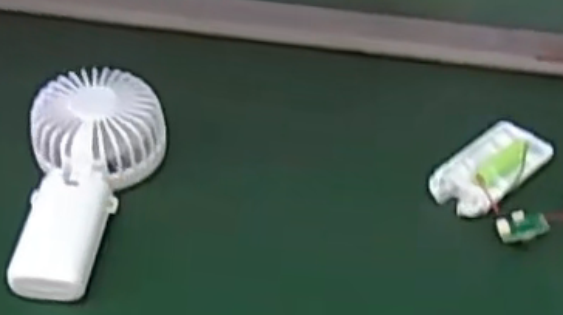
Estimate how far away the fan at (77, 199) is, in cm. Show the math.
Edges: (107, 67), (73, 302)
Actual size: about 15.2 cm
Apparent size = sqrt((107 - 73)^2 + (302 - 67)^2) = 237 px
Focal length: about 890 px
Distance from the camera = focal length * actual size / apparent size = 890 * 15.2 / 237 = 57.1 cm
